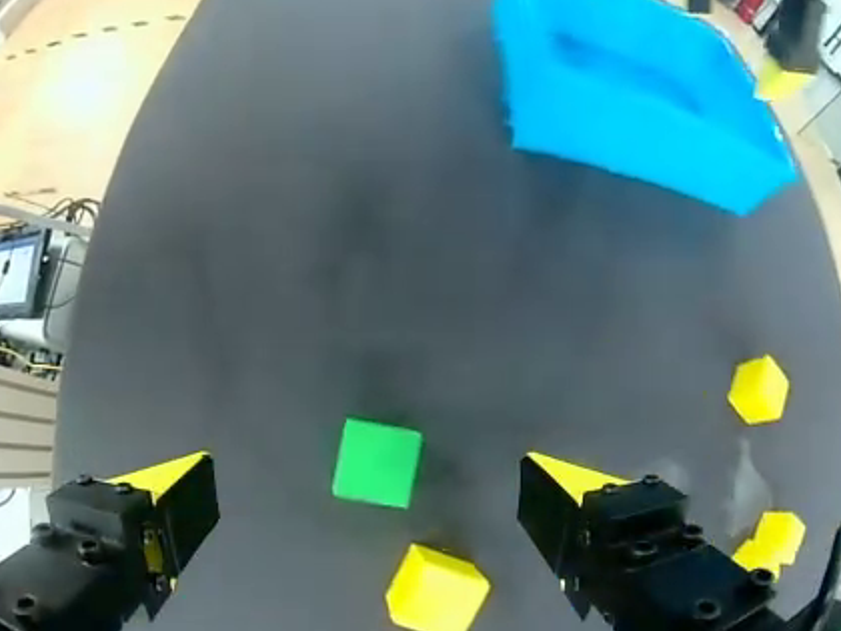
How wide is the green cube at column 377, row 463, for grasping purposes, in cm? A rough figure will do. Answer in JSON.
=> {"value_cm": 3}
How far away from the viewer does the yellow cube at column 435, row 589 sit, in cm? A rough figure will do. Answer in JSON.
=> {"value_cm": 14}
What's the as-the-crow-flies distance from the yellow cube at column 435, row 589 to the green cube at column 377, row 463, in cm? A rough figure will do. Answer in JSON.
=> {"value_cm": 6}
